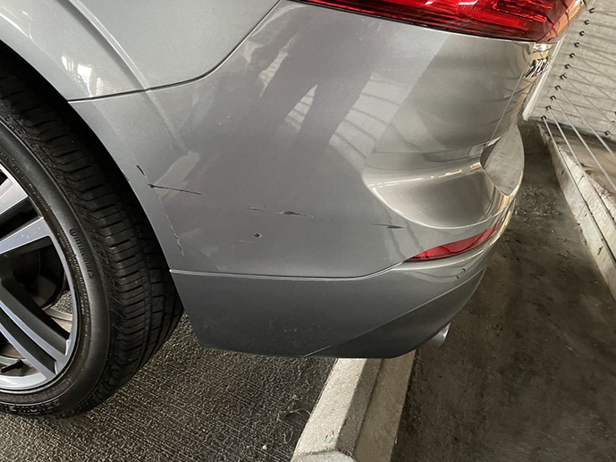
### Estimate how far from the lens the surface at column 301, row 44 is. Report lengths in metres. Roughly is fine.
1.2

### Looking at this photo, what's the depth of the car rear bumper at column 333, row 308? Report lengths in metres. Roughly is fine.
1.4

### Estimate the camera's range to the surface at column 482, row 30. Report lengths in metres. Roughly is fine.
1.2

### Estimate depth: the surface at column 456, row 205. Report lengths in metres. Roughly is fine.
1.4

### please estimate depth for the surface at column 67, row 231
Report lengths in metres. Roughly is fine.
1.4

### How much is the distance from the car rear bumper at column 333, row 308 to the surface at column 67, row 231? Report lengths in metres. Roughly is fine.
0.6

